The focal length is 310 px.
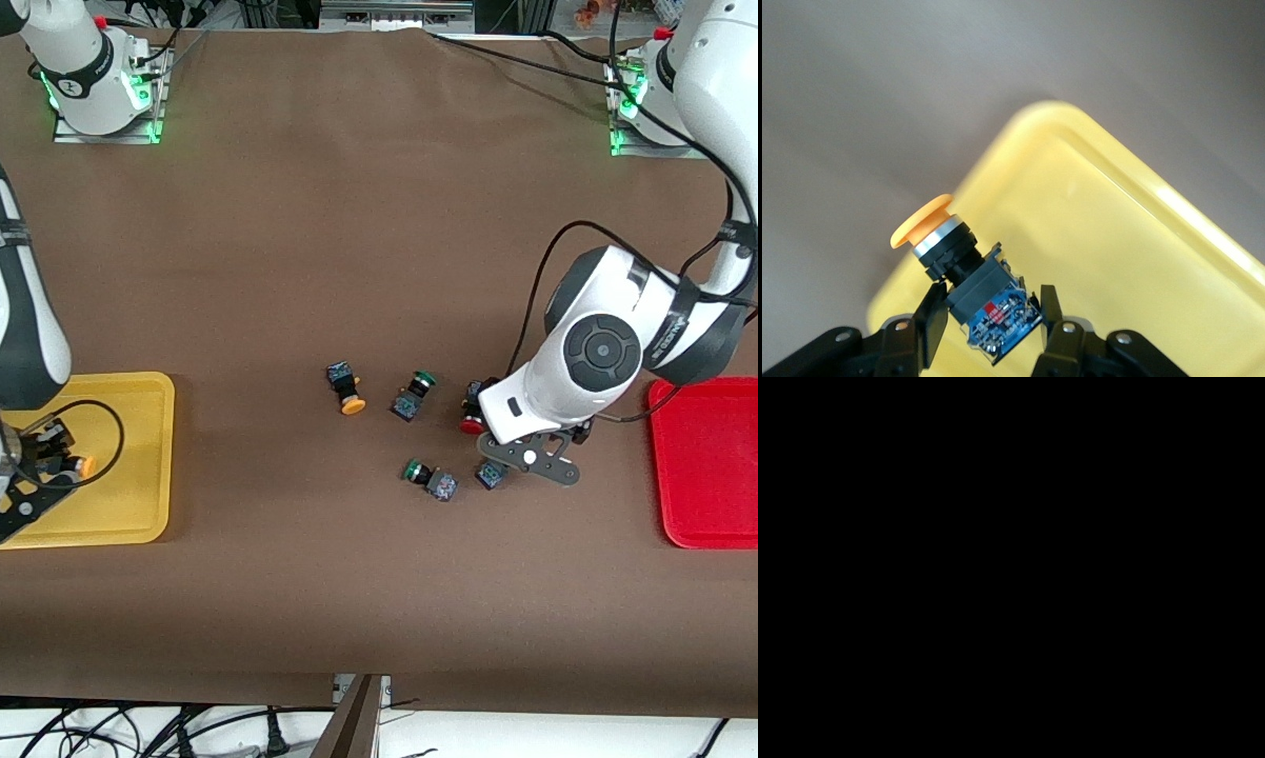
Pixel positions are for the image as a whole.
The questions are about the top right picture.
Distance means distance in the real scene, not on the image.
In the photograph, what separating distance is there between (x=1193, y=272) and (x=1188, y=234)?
41mm

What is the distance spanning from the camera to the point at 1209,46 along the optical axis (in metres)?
0.22

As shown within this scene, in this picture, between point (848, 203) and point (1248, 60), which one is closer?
point (1248, 60)

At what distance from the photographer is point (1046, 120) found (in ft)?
0.71

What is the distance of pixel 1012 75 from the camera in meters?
0.24

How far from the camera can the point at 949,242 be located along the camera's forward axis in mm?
154

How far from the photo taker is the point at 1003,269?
0.511 ft

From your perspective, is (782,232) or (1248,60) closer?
(1248,60)

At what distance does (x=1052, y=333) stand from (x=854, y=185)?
0.743 ft

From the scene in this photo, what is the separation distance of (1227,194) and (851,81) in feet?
1.05

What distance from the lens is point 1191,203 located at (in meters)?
0.25

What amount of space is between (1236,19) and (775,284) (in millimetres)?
455

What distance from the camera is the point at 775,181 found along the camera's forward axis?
272mm

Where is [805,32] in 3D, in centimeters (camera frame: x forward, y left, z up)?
(24.0, 16.7, 12.5)

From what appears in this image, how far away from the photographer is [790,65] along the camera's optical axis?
24.7 cm

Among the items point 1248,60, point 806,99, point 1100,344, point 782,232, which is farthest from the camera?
point 782,232

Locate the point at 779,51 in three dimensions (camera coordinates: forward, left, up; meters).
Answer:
(0.245, 0.191, 0.112)

